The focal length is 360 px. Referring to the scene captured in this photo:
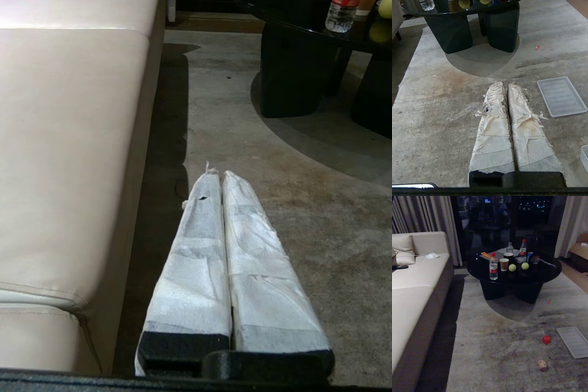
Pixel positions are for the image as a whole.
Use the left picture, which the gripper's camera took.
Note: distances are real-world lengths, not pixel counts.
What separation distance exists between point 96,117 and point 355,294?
72.3cm

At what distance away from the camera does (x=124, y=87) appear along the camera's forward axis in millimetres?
670

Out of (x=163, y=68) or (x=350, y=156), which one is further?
(x=163, y=68)

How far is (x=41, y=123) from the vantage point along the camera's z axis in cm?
55.4

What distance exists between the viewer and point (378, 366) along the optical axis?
748 mm

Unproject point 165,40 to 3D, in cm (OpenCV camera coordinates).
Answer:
(-17.1, -84.8, 194.4)

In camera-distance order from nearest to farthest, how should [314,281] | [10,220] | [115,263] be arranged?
1. [10,220]
2. [115,263]
3. [314,281]

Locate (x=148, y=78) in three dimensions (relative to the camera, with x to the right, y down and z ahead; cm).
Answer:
(-11.3, -27.2, 82.2)

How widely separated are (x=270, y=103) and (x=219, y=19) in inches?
43.65

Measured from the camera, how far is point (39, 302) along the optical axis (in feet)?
1.152

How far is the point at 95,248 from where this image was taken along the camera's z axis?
41.2 centimetres

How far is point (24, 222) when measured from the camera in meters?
0.415

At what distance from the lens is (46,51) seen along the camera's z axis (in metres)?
0.753

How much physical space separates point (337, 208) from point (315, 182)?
12.0 centimetres

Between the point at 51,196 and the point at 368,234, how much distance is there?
2.905ft

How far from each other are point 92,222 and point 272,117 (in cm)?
113.6

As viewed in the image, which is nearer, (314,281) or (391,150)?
(314,281)

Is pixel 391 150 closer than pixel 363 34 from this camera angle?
No

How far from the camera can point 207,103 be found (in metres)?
1.492

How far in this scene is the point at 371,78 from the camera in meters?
1.301

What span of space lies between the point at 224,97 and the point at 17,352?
137.0 centimetres

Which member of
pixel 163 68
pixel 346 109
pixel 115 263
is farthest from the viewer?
pixel 163 68

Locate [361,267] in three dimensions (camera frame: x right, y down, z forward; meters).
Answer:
(0.428, 0.186, 0.928)
